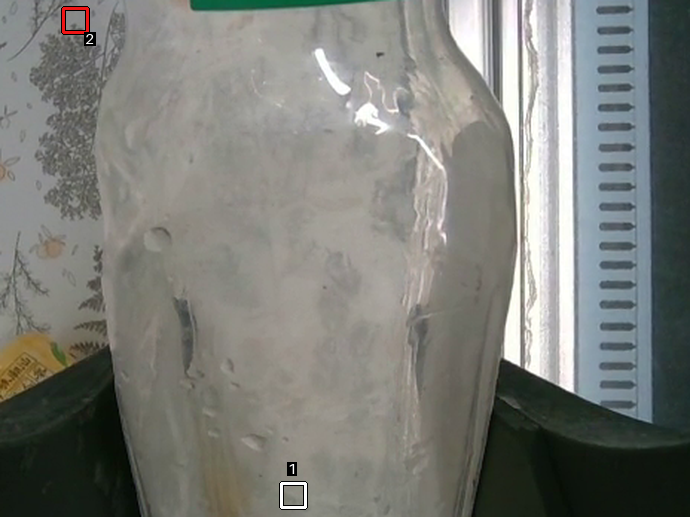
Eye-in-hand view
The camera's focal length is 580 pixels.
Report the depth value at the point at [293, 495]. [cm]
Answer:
8.5 cm
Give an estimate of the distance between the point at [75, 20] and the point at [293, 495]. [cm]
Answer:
35.7 cm
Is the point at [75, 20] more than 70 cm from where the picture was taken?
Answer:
no
